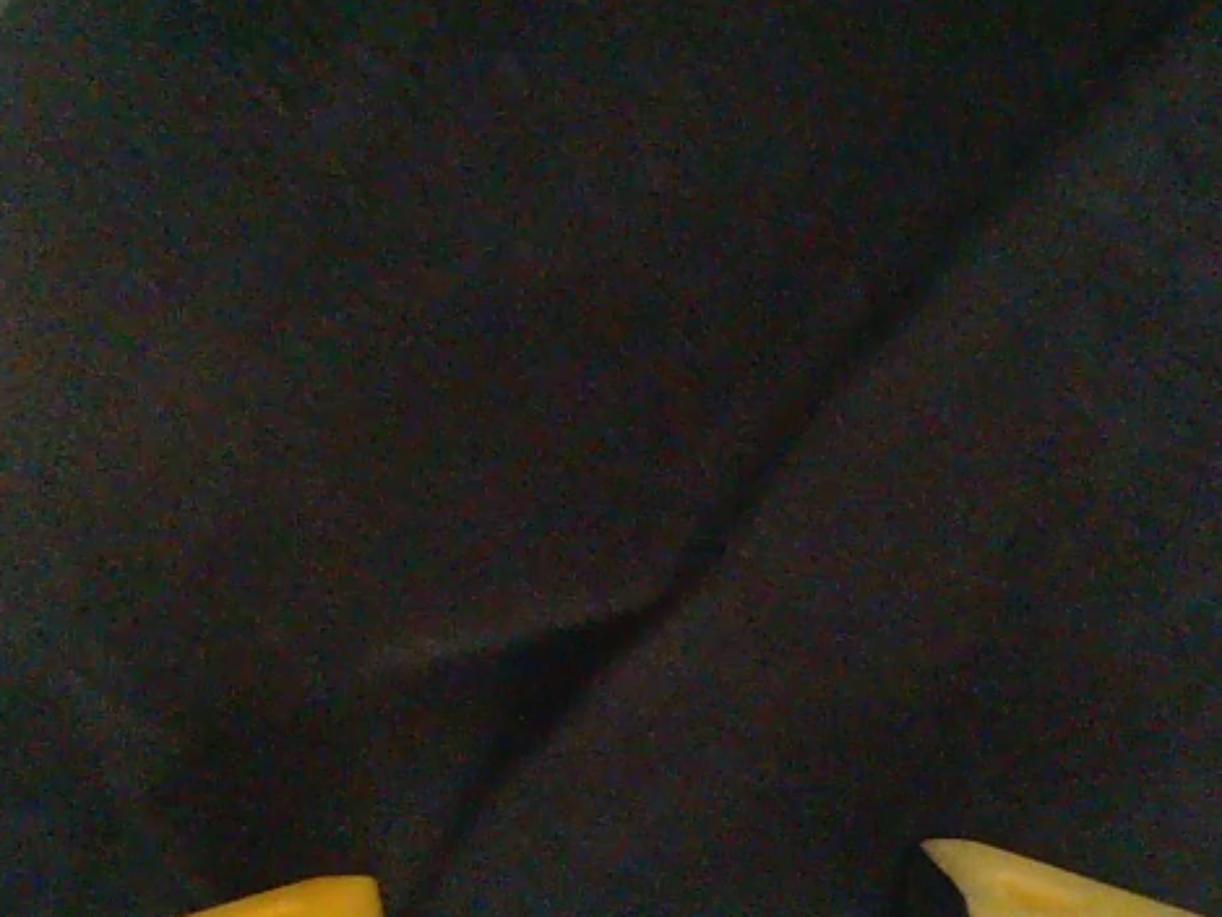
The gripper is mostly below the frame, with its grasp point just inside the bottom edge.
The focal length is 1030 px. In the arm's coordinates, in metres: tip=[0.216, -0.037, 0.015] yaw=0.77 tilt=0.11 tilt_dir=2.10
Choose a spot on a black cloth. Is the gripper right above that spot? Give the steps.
Black cloth: at (668, 418)
Where the gripper would land: (637, 847)
Error right in the image ≈ 0.004 m
Error up in the image ≈ 0.044 m
Image right, in the arm's axes = (cos(yaw), sin(yaw)) = (cos(0.77), sin(0.77)) = (0.718, 0.696)
Image up, in the arm's axes = (-sin(yaw), cos(yaw)) = (-0.696, 0.718)
Move = error right · image right + error up · image up = 0.004 · (0.718, 0.696) + 0.044 · (-0.696, 0.718) = (-0.028, 0.034) m
New position = tip + move = (0.216, -0.037) + (-0.028, 0.034) = (0.188, -0.003) m
Distance to move = √((-0.028)² + 0.034²) = 0.044 m
Lined up (within 0.02 m)? 0.044 ≥ 0.02, so no
